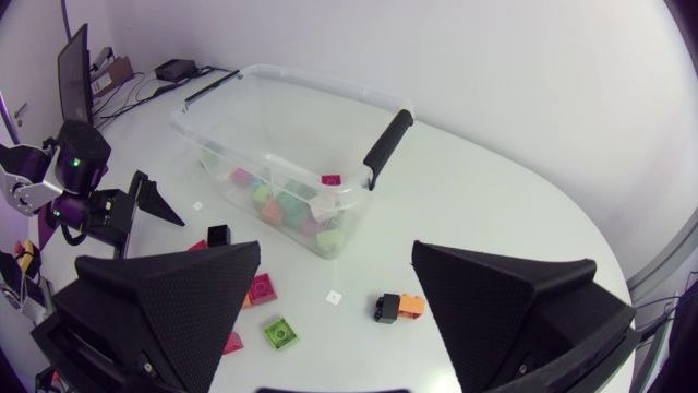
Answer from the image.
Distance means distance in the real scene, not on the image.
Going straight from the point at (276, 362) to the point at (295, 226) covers 17.7 cm.
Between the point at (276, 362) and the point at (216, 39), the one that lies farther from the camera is the point at (216, 39).
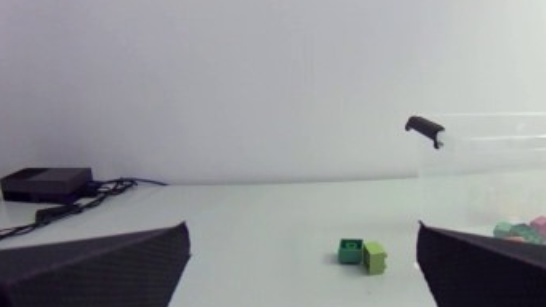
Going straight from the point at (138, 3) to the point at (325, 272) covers 69.5 cm.
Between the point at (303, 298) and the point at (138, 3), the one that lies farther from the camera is the point at (138, 3).
